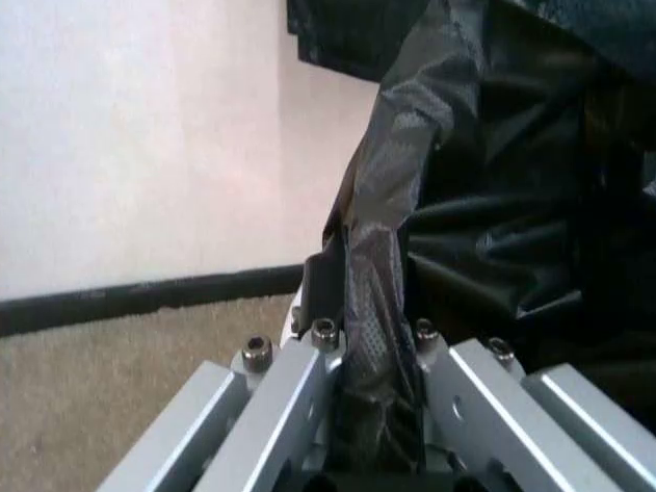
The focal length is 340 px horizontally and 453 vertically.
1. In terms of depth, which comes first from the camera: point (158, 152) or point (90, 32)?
Point (90, 32).
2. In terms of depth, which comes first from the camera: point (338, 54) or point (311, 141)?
Point (338, 54).
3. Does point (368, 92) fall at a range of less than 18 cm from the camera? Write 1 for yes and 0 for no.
0
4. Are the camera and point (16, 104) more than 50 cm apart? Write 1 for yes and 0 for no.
0
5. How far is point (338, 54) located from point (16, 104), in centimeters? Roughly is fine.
33 cm.
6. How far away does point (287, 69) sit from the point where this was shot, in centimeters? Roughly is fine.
39 cm.
